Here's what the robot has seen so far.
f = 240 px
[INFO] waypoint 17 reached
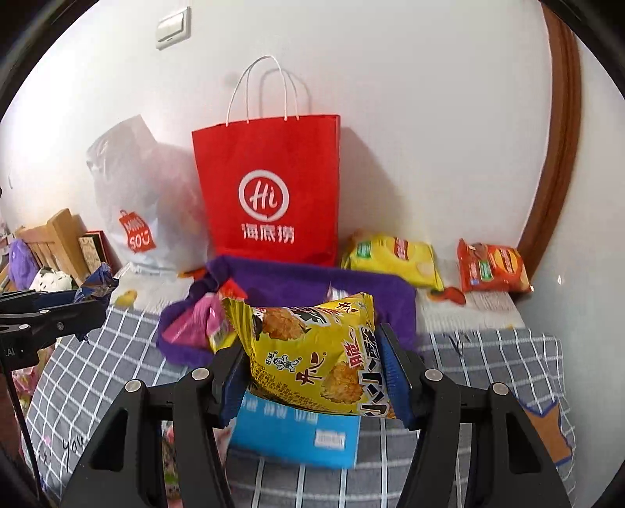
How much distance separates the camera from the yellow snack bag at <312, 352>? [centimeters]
8.6 centimetres
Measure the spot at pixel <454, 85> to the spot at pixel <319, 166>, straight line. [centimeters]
29.6 centimetres
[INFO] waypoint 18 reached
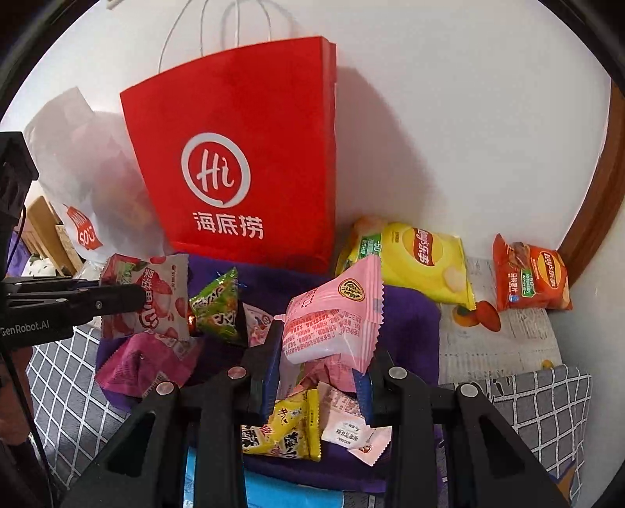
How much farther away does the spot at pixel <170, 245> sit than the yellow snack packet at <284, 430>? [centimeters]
18.3 centimetres
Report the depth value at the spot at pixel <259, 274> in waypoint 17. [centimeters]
42.2 centimetres
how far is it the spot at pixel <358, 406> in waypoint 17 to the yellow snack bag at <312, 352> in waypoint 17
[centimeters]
3.1 centimetres
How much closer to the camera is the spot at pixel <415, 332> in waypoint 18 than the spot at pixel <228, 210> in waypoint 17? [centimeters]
15.1 centimetres
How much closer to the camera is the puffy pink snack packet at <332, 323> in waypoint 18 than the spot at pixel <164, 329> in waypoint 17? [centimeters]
19.2 centimetres
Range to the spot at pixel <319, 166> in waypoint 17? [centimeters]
30.7 centimetres
